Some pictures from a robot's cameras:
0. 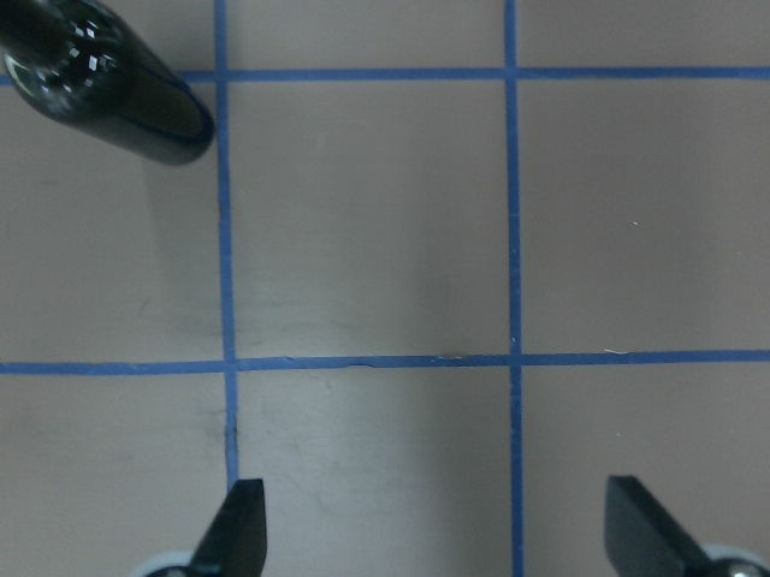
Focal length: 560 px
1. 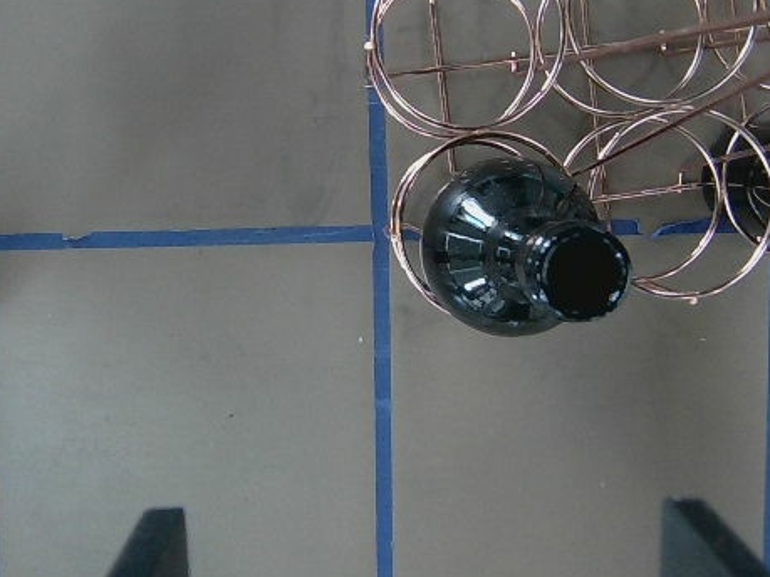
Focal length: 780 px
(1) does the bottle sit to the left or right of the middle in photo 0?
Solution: left
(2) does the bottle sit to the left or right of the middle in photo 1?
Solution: right
